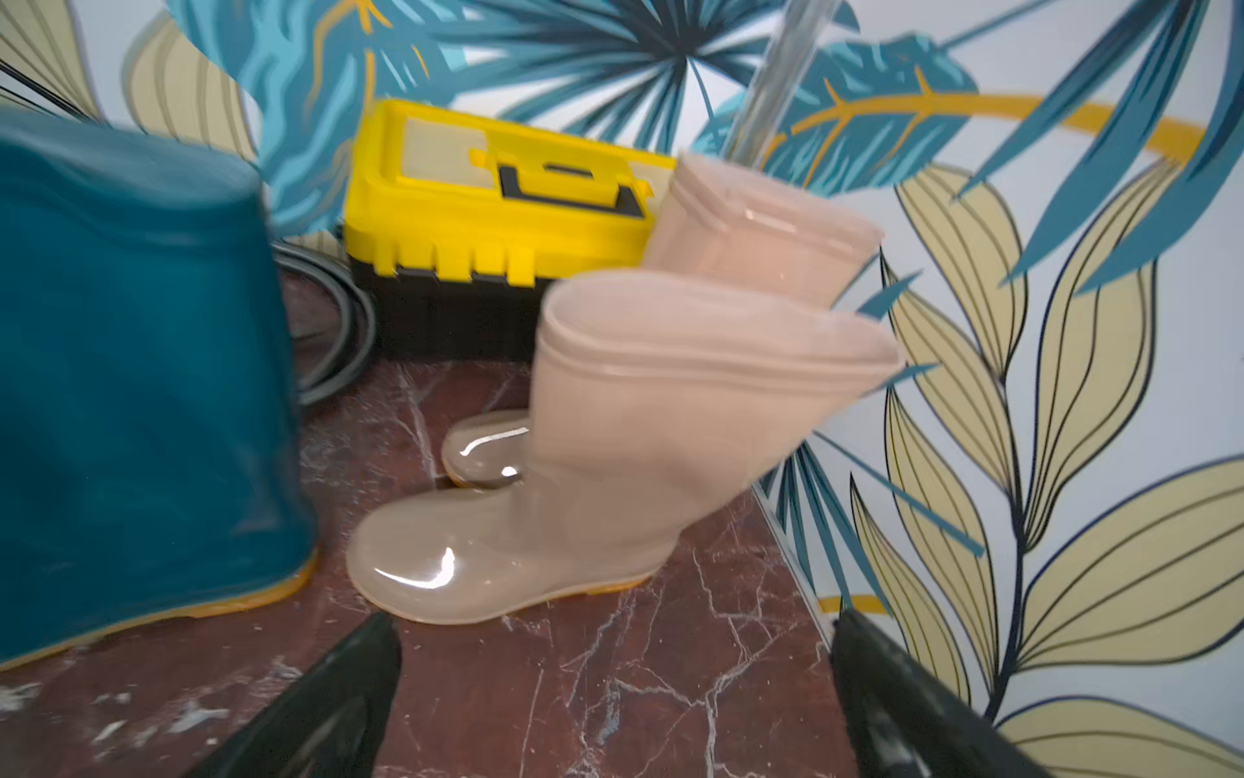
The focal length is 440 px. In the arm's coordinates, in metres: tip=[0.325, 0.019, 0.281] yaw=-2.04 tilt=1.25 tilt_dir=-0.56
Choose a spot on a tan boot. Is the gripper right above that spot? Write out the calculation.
Tan boot: at (689, 377)
Going straight down, the gripper lands at: (498, 766)
Gap right in the image ≈ 0.033 m
Gap up in the image ≈ 0.092 m
Image right, in the arm's axes = (cos(yaw), sin(yaw)) = (cos(-2.04), sin(-2.04)) = (-0.452, -0.892)
Image up, in the arm's axes = (-sin(yaw), cos(yaw)) = (0.892, -0.452)
Move = gap right × image right + gap up × image up = 0.033 × (-0.452, -0.892) + 0.092 × (0.892, -0.452) = (0.067, -0.071) m
Target = tip + move = (0.325, 0.019) + (0.067, -0.071) = (0.392, -0.052) m
Length of the move = √(0.067² + (-0.071)²) = 0.098 m
Lined up (within 0.02 m)? 0.098 ≥ 0.02, so no
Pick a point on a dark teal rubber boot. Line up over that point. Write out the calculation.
Dark teal rubber boot: at (157, 520)
Going straight down, the gripper lands at: (498, 766)
Gap right in the image ≈ -0.196 m
Gap up in the image ≈ 0.075 m
Image right, in the arm's axes = (cos(yaw), sin(yaw)) = (cos(-2.04), sin(-2.04)) = (-0.452, -0.892)
Image up, in the arm's axes = (-sin(yaw), cos(yaw)) = (0.892, -0.452)
Move = gap right × image right + gap up × image up = -0.196 × (-0.452, -0.892) + 0.075 × (0.892, -0.452) = (0.155, 0.141) m
Target = tip + move = (0.325, 0.019) + (0.155, 0.141) = (0.480, 0.160) m
Length of the move = √(0.155² + 0.141²) = 0.210 m
Lined up before moving (within 0.02 m)? 0.210 ≥ 0.02, so no
